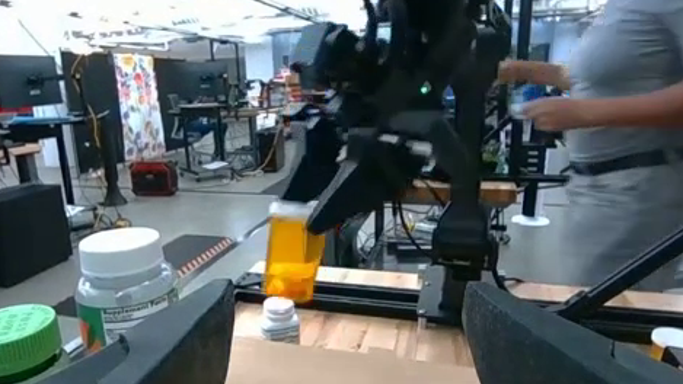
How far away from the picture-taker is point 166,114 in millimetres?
5327

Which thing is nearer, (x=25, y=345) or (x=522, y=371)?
(x=522, y=371)

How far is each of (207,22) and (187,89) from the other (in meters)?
0.76

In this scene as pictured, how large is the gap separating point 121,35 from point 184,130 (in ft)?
4.00

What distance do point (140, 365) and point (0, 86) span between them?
4264mm

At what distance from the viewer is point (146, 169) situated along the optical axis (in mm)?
4677

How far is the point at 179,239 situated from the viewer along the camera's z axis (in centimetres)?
343.4

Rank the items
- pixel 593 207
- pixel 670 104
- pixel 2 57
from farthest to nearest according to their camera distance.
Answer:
pixel 2 57 > pixel 593 207 > pixel 670 104

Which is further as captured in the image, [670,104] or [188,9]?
[188,9]

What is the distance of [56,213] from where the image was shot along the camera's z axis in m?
3.03

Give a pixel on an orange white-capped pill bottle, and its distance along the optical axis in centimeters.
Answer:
(294, 253), 31.8 centimeters

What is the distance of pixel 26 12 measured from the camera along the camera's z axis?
4778 millimetres

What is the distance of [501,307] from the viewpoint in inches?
3.56

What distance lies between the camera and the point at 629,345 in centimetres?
63.3

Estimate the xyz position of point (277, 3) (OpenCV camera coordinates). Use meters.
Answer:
(-0.701, -2.026, 5.169)

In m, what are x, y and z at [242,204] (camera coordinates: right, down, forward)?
(-0.927, 0.117, 4.346)

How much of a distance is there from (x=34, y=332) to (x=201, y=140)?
5.50m

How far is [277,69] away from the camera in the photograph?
17.360ft
